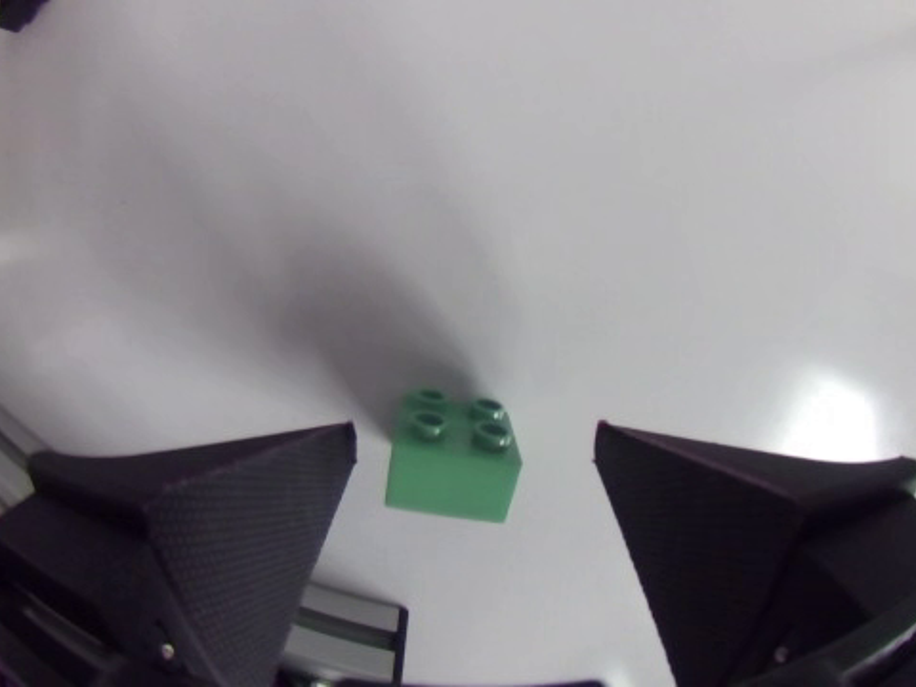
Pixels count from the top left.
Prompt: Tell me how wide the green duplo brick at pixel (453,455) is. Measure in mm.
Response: about 30mm

